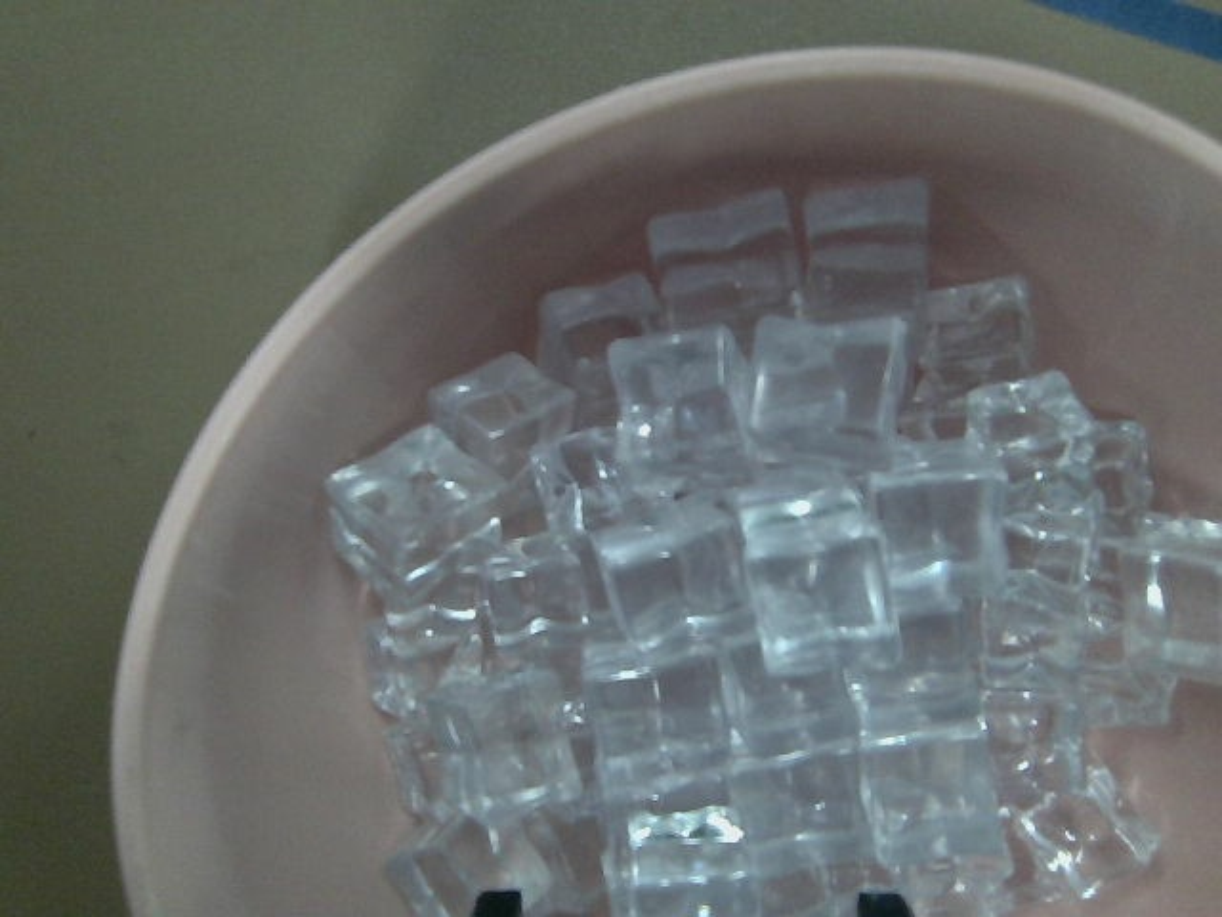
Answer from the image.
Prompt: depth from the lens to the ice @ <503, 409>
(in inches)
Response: It's about 6.5 inches away.

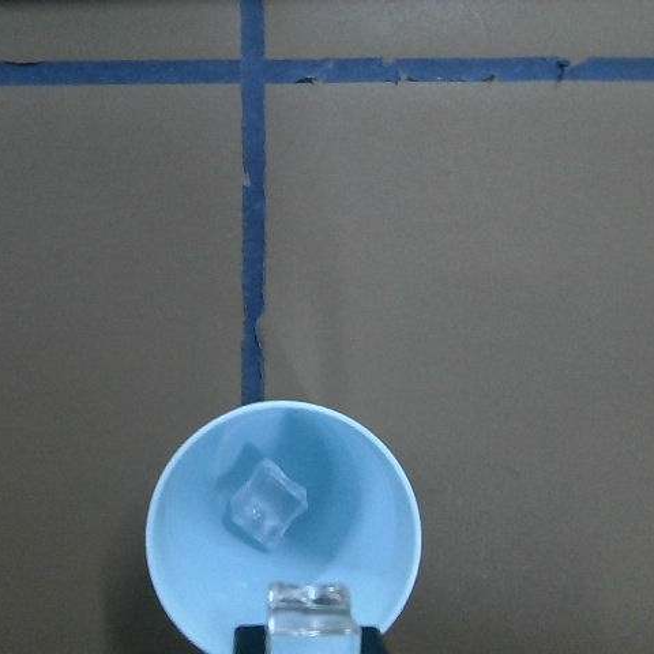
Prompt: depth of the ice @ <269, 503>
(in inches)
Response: It's about 9.8 inches away.

